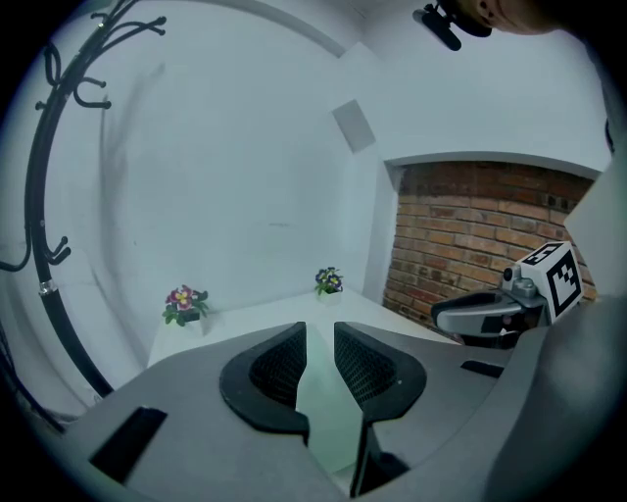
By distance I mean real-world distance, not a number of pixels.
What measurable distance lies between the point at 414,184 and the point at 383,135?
0.288 meters

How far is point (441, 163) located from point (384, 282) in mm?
687

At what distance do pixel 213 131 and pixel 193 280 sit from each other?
0.477m

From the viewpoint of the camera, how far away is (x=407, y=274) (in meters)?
0.699

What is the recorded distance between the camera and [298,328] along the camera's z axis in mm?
98

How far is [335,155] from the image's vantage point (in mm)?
628

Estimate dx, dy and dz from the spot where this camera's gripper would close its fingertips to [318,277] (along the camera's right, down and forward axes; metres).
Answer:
(-0.001, 0.053, 0.449)

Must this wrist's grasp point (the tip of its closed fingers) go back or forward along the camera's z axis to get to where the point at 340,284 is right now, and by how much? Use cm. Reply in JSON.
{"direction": "forward", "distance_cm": 43.0}

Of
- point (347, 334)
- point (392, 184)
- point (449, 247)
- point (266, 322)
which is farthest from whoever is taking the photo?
point (392, 184)

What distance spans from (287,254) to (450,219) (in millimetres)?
730

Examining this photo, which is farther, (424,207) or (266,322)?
(424,207)

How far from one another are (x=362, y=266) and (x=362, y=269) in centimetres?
1.4

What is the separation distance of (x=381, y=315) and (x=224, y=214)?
2.206 ft

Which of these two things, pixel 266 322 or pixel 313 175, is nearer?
pixel 266 322

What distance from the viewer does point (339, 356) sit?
0.094 m

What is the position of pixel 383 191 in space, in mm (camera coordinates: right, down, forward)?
(319, -280, 651)

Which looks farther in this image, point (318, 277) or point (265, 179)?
point (318, 277)

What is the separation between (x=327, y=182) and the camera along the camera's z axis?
0.633m

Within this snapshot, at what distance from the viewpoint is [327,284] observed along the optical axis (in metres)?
0.538

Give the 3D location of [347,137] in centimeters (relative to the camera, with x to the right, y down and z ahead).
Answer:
(15.2, -56.4, 63.3)

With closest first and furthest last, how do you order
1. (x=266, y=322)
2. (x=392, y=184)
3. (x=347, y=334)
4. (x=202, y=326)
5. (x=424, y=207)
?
(x=347, y=334), (x=202, y=326), (x=266, y=322), (x=424, y=207), (x=392, y=184)

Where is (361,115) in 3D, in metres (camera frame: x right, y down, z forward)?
(0.196, -0.588, 0.499)

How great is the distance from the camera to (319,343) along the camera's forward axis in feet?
1.266

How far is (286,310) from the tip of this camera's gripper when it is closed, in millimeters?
469

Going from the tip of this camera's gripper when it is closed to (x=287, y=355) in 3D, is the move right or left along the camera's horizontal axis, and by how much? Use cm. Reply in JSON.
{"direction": "left", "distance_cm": 2.7}

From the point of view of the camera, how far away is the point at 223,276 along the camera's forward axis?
450 millimetres

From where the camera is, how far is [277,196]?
0.515 meters
